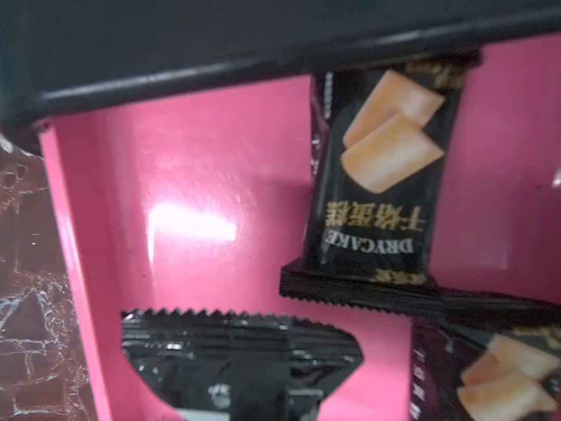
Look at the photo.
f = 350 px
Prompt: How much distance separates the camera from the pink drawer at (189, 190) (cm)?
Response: Roughly 13.3 centimeters.

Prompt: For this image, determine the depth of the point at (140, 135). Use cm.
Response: Roughly 12.9 centimeters.

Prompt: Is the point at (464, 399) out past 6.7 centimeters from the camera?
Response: Yes.

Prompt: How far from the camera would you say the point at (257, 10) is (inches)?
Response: Roughly 3.0 inches.

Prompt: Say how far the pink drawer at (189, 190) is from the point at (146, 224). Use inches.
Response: Roughly 0.9 inches.

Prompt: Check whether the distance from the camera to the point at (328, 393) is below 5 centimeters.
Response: No.

